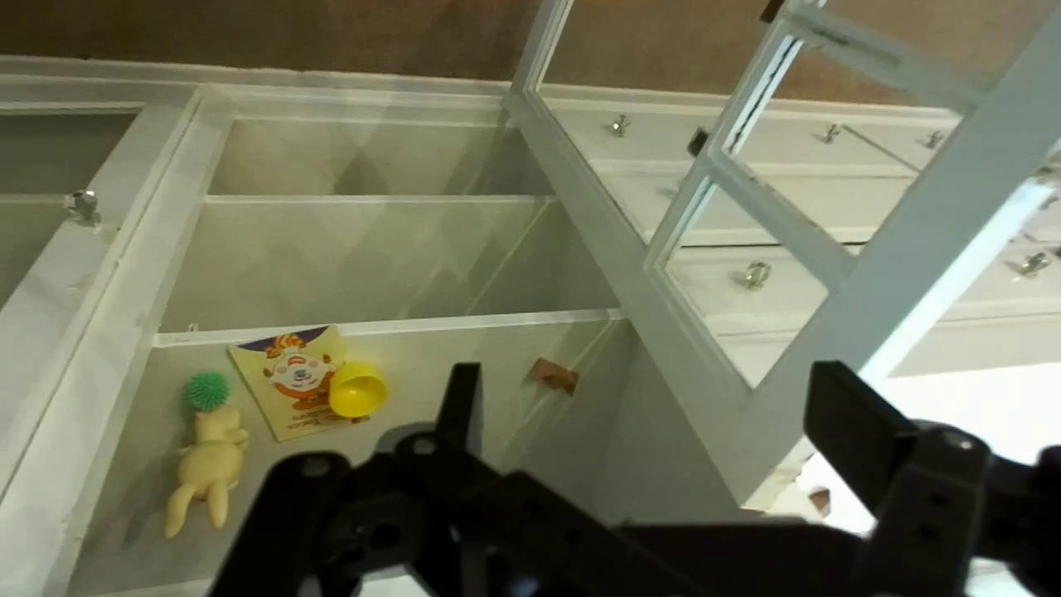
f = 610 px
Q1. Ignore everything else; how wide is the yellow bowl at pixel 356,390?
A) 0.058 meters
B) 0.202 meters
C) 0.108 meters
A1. A

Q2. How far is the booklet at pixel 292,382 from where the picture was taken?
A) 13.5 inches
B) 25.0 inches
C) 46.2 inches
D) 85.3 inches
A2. B

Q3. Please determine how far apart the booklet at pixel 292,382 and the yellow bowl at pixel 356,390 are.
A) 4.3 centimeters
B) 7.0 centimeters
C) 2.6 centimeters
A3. B

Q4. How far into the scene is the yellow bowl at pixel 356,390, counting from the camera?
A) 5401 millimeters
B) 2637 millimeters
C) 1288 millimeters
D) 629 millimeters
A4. D

